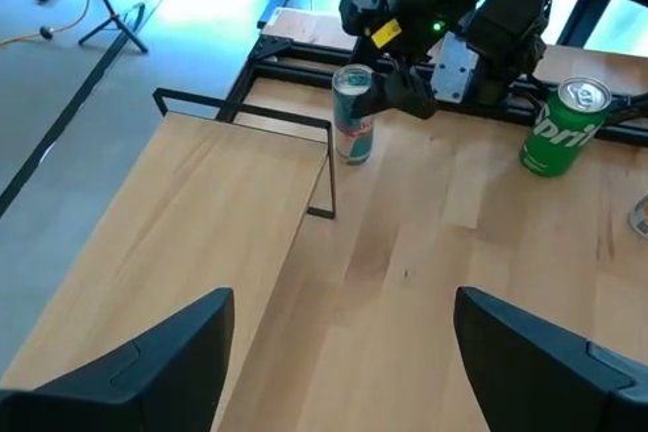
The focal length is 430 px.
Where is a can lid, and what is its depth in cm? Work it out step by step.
Pixel: (584, 94)
Opposite edges: (559, 95), (610, 95)
Size in pixels = 610 - 559 = 51 px
Real size ~ 5.5 cm
Distance = focal length * real size / size in pixels = 430 * 5.5 / 51 = 46.4 cm
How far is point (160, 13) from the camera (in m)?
2.229
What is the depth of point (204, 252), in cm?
40.0
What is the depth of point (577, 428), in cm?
6.3
